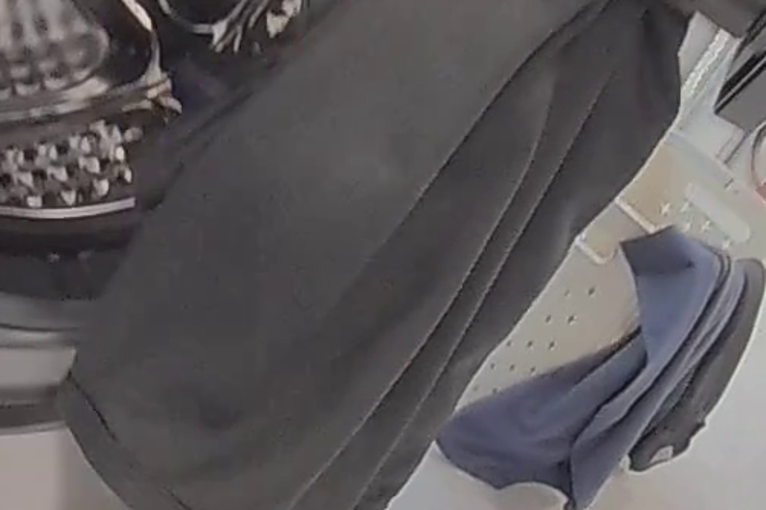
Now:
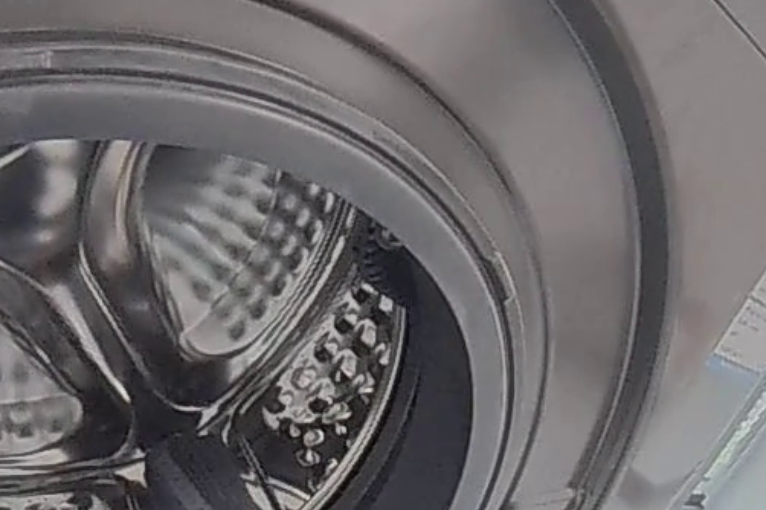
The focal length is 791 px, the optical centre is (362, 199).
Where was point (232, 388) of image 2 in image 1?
[241, 1]
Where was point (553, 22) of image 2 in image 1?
out of view
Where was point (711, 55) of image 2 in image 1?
out of view
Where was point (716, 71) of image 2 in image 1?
out of view
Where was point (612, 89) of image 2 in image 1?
out of view
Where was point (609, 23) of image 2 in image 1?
out of view
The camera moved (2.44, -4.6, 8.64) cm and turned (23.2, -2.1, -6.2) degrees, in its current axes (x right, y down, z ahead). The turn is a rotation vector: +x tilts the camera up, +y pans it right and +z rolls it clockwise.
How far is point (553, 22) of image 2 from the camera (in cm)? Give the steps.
In image 1: out of view, so can't triangulate
Depth by eye ≈ 22.7 cm
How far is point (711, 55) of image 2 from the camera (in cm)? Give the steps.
In image 1: out of view, so can't triangulate
Depth by eye ≈ 25.5 cm
